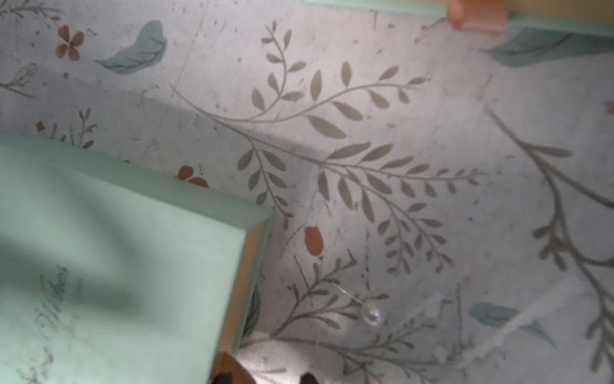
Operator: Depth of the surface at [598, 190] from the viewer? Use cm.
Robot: 10.5 centimetres
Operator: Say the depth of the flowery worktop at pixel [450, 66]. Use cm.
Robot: 10.6 centimetres
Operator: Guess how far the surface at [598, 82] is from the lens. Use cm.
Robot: 10.4 centimetres
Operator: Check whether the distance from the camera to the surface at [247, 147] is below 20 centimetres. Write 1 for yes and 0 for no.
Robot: 1
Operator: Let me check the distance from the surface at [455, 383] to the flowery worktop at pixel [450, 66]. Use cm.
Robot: 9.2 centimetres
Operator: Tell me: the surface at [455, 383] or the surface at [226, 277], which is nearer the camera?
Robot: the surface at [226, 277]
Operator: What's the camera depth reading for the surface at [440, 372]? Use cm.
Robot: 11.2 centimetres
